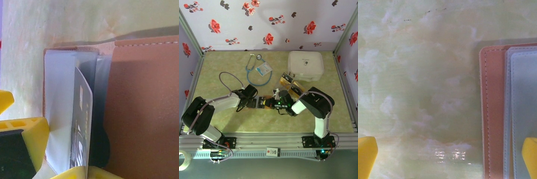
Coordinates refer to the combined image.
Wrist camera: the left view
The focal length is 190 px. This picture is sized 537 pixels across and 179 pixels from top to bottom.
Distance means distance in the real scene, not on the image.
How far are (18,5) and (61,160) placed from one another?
288mm

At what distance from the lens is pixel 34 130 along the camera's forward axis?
0.133m

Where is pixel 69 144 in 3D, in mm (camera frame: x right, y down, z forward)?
(-14, 38, 134)

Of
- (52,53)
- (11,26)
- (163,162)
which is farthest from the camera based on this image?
(11,26)

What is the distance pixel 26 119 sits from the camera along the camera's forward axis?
0.144 m

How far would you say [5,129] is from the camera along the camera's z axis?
12.4 cm

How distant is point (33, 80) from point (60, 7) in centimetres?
10.1

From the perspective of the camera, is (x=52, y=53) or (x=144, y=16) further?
(x=52, y=53)

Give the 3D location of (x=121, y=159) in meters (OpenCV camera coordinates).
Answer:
(0.016, 0.034, 0.094)

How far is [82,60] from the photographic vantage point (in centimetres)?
11.9

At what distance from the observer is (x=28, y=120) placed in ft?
0.472

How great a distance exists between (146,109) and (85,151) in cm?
3.5

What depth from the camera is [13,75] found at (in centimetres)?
36.2

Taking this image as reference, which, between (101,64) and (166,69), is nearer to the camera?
(166,69)

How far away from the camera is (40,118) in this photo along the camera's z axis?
0.496 ft

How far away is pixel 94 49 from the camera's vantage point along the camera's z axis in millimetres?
120

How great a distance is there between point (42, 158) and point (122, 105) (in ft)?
0.265

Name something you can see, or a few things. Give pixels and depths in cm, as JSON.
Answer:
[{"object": "credit card", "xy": [83, 124], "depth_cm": 10.1}, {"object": "card holder", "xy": [170, 130], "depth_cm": 7.2}]
